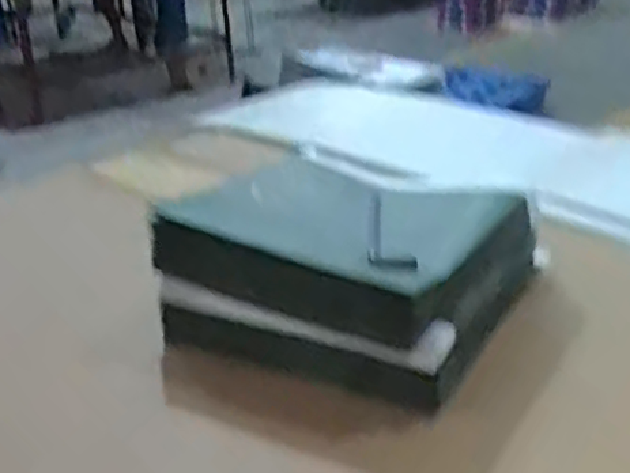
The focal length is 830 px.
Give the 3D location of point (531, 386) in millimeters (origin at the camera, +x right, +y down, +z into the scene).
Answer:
(211, 147, 812)

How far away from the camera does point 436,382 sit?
2.562 feet

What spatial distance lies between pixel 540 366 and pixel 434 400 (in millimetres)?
134

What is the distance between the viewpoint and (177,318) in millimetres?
913

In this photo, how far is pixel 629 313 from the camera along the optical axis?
944 mm

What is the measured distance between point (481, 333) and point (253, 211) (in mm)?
285

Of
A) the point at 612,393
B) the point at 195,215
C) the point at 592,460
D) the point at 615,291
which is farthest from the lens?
the point at 615,291

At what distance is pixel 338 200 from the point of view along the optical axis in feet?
3.23

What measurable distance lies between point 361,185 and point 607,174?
0.63 metres

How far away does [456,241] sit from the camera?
922 mm

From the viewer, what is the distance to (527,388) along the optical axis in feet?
2.66

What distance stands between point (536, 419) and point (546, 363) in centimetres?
9.5

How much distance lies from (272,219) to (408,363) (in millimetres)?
246

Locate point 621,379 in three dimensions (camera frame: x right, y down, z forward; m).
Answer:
(0.300, 0.141, 0.812)

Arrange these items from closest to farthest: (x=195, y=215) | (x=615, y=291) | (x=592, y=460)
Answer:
(x=592, y=460) < (x=195, y=215) < (x=615, y=291)

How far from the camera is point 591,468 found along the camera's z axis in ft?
2.31

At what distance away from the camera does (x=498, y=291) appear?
91.3 cm

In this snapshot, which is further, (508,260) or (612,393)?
(508,260)

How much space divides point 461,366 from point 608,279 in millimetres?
287

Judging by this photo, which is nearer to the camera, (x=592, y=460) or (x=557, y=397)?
(x=592, y=460)

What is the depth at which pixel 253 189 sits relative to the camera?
997 millimetres

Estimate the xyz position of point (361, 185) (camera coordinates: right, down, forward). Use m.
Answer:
(0.056, -0.062, 1.015)

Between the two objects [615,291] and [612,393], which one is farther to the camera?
[615,291]
